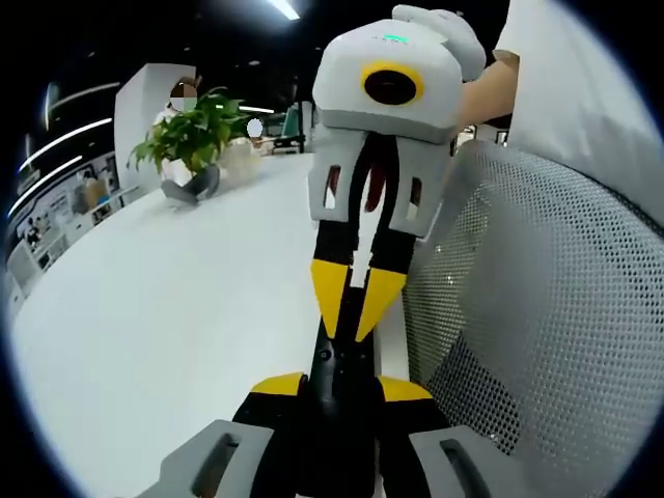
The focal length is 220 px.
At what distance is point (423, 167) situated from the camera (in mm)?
115

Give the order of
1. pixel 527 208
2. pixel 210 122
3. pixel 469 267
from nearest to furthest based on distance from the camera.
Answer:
pixel 527 208, pixel 469 267, pixel 210 122

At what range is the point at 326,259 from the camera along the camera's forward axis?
0.128 meters

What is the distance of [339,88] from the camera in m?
0.085

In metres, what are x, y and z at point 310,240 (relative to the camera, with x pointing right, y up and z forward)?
(-0.041, 0.033, 0.278)

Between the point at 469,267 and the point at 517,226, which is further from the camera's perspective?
the point at 469,267

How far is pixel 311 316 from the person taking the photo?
0.171m

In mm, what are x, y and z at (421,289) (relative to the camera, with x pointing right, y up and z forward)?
(77, -23, 204)

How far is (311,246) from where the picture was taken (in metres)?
0.264

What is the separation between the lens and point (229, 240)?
0.279 meters

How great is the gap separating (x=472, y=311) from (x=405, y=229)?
0.088 m

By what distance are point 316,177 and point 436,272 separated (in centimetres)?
14.0

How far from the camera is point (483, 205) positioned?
6.33 inches

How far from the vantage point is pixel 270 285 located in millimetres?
202

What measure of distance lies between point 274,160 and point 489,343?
119.6 cm

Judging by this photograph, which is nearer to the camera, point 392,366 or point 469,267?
point 392,366

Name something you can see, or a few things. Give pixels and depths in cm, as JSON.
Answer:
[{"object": "potted plant", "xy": [192, 130], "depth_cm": 38.1}, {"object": "remote control", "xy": [337, 425], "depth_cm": 8.4}]

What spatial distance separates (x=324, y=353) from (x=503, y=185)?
0.194 metres
